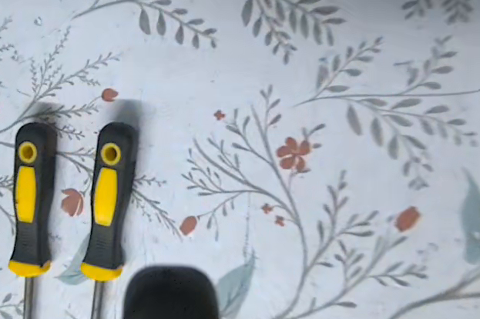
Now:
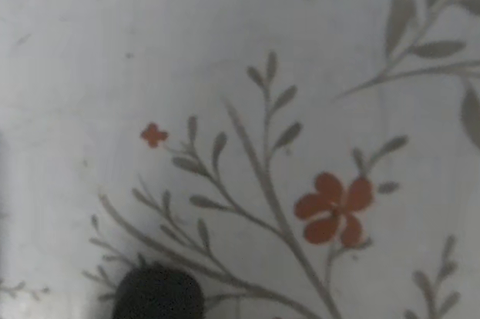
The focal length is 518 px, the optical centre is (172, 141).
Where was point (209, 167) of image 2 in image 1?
[241, 131]
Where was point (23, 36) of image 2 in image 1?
[170, 70]
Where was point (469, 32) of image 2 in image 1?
[349, 83]
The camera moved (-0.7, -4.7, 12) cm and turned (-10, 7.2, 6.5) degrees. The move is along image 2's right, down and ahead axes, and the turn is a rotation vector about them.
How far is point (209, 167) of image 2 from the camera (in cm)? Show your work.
Match in image 1: (241, 131)
Lens distortion: small
With the camera's turn undone = (241, 131) rotated by (10, -7.2, -6.5) degrees = (169, 36)
Disparity in y = 36 - 167 = -131 px
Pixels from centre = 36 - 141 = -105 px
Depth = (focal length × move down - pixels from centre × move ahead) / disparity = (518 × (-4.7) - (-105) × 12) / (-131) = (-2434.6 - (-1260)) / (-131) = -1174.6 / (-131) = 9.0 cm
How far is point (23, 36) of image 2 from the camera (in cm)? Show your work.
Match in image 1: (170, 70)
Lens distortion: small, but non-square pixels can throw off triangulation
Depth by eye ≈ 8.8 cm
